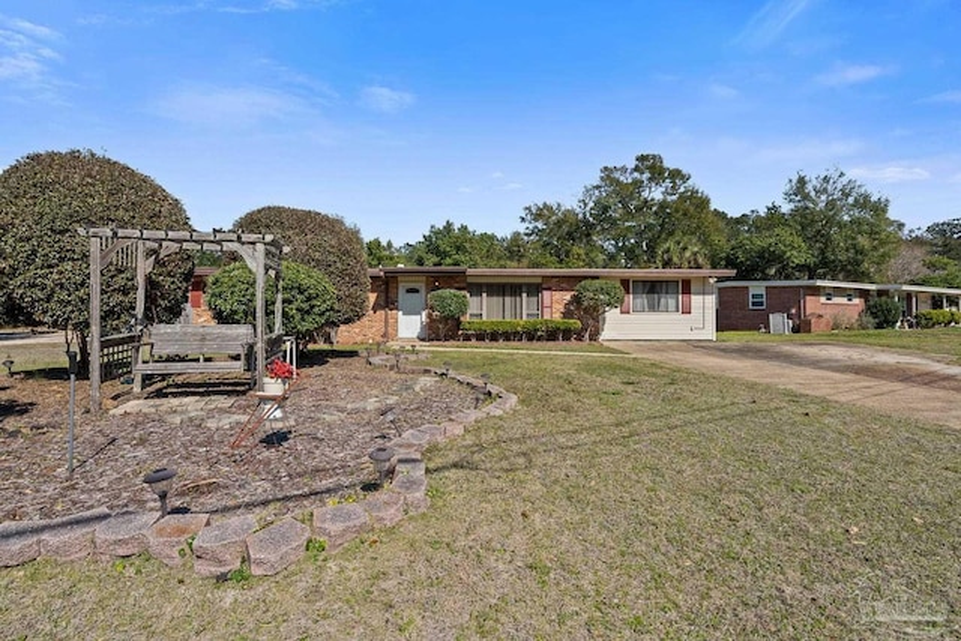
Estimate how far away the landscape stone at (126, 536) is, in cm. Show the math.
Endpoints: (94, 531), (153, 524)
True size ≈ 29.4 cm
Size in the image = sqrt((153 - 94)^2 + (531 - 524)^2) = 59 px
Focal length ≈ 470 px
Distance = focal length * true size / size in the image = 470 * 29.4 / 59 = 234.2 cm
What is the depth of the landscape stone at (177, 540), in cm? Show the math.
Endpoints: (149, 553), (208, 514)
True size ≈ 35.2 cm
Size in the image = sqrt((208 - 149)^2 + (553 - 514)^2) = 71 px
Distance = focal length * true size / size in the image = 470 * 35.2 / 71 = 233.0 cm
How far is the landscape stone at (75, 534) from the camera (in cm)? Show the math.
Endpoints: (42, 536), (108, 518)
True size ≈ 34.0 cm
Size in the image = sqrt((108 - 42)^2 + (536 - 518)^2) = 68 px
Distance = focal length * true size / size in the image = 470 * 34.0 / 68 = 235.0 cm
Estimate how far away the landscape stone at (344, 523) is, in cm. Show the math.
Endpoints: (312, 524), (369, 524)
True size ≈ 30.4 cm
Size in the image = 369 - 312 = 57 px
Distance = focal length * true size / size in the image = 470 * 30.4 / 57 = 250.7 cm
